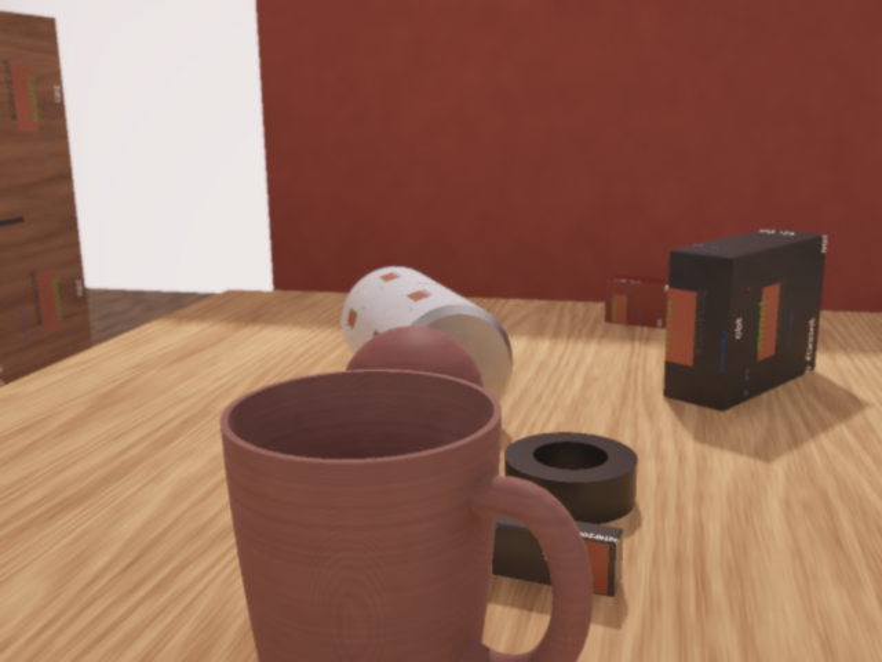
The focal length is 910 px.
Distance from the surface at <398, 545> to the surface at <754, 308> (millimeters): 338
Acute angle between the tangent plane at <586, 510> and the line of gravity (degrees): 0
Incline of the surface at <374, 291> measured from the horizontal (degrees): 38
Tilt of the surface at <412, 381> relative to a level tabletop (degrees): 88
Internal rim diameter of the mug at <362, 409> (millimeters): 71
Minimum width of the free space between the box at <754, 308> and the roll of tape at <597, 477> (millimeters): 115
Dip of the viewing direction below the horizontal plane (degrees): 14
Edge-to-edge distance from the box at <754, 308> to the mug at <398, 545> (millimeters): 253
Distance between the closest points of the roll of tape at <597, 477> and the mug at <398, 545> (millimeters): 88
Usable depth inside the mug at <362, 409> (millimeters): 79
